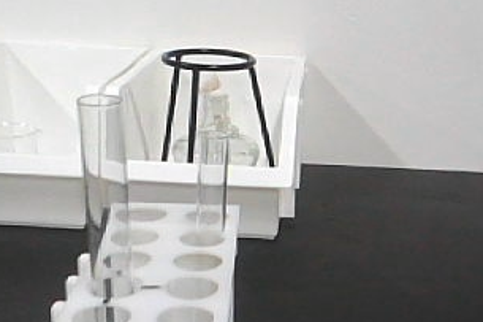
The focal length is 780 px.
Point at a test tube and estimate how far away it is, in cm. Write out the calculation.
Position in the image: (103, 143)
Opposite edges: (97, 93), (116, 295)
Size in pixels = √((116 - 97)² + (295 - 93)²) = 203 px
Real size ≈ 8.6 cm
Depth = focal length · real size / size in pixels = 780 · 8.6 / 203 = 33.0 cm
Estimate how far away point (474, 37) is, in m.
0.786
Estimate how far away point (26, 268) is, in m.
0.571
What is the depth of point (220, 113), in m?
0.685
